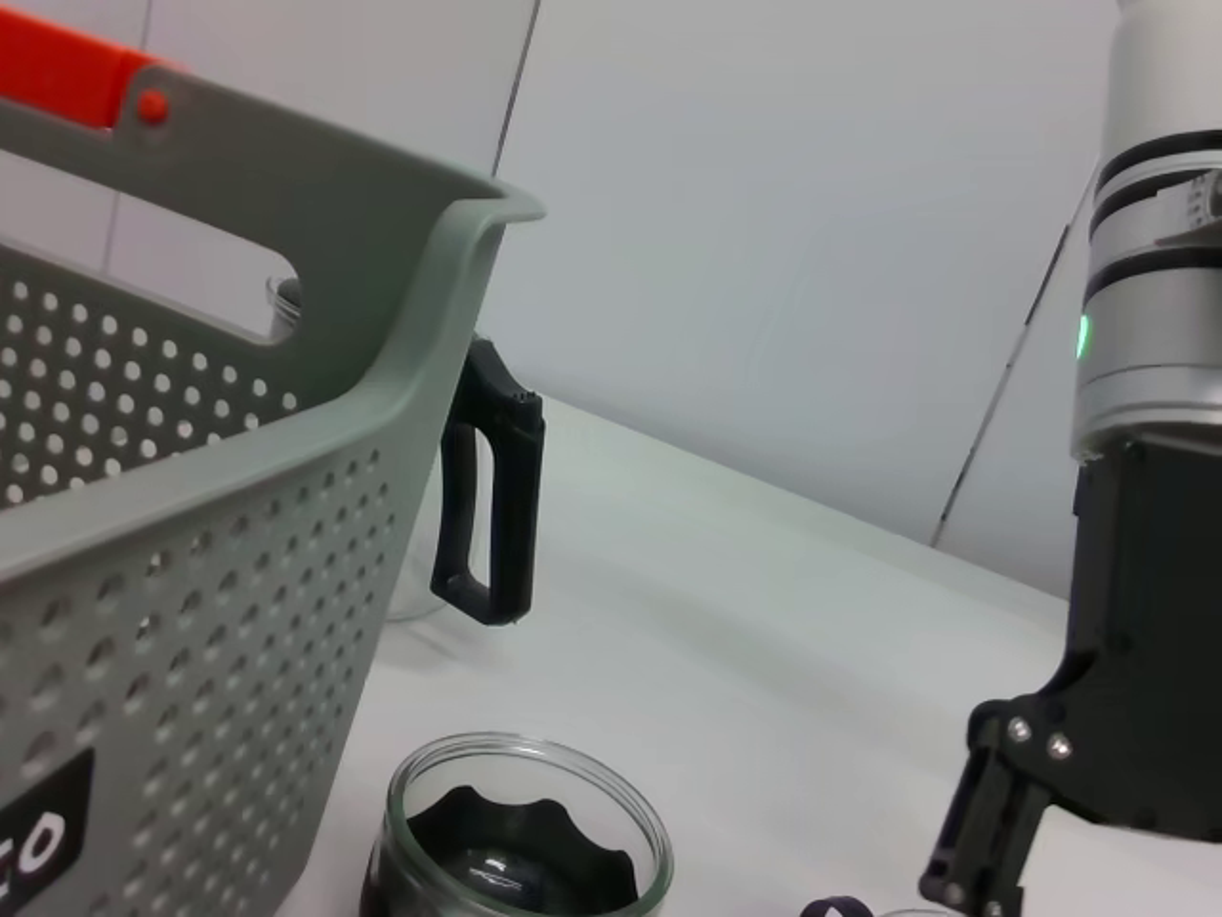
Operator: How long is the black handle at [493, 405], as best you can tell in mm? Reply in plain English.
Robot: About 104 millimetres, I think.
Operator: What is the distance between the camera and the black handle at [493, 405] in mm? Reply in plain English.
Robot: 434 millimetres, roughly.
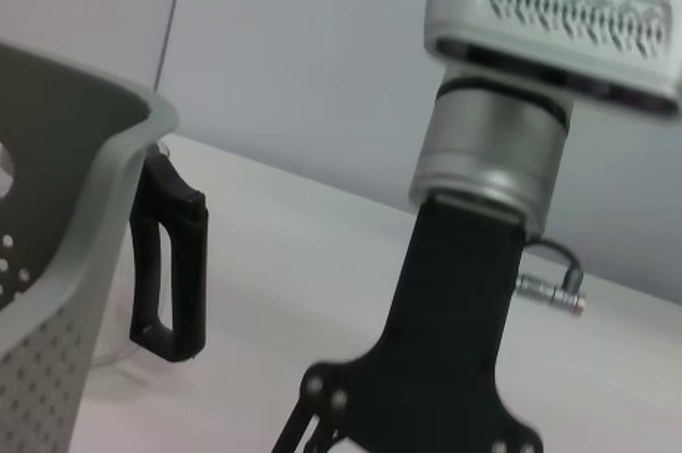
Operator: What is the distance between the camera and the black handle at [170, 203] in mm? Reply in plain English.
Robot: 470 millimetres, roughly.
